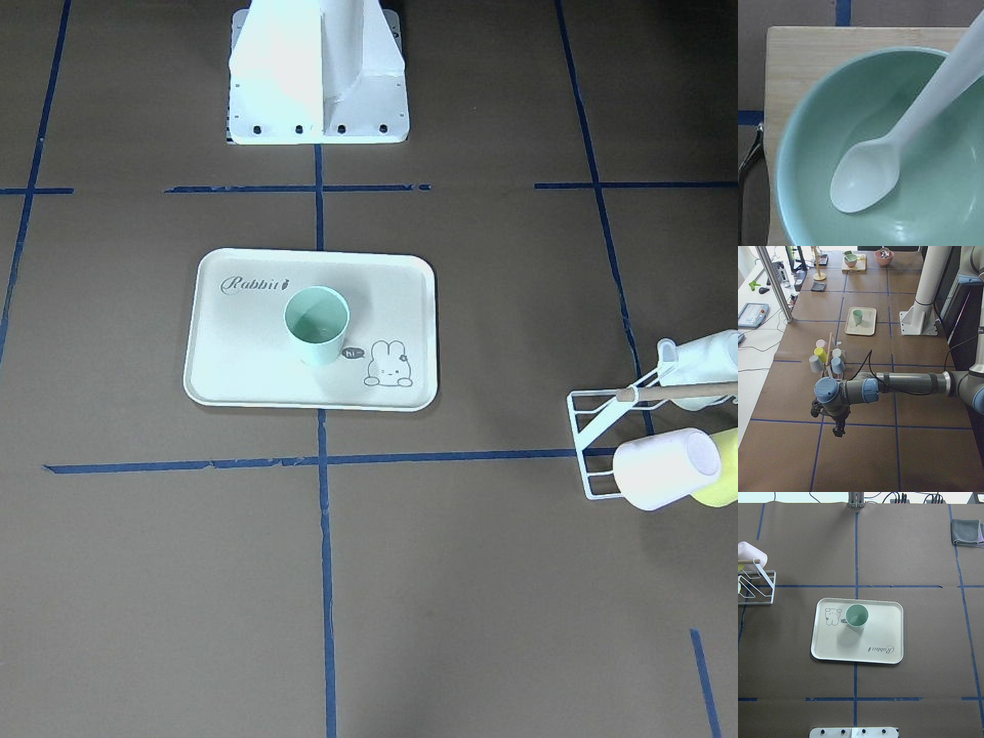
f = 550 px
Is the green bowl at 974,208 more in the foreground than the spot at 758,95? Return a boolean.
True

Is the spot at 777,89 less than 50 cm out from the lens? Return a boolean.
True

what depth is the spot at 745,201 at
Report lengths in centimeters.
36.9 cm

Check which of the spot at 920,213 and the spot at 976,65 is farther from the camera.
The spot at 920,213

I want to know how far the spot at 889,226 is from the camera. Report lengths in centimeters.
33.2 cm

Measure how far the green bowl at 974,208 and the spot at 820,218 are from each other. Report lengths in centimeters.
8.9 cm

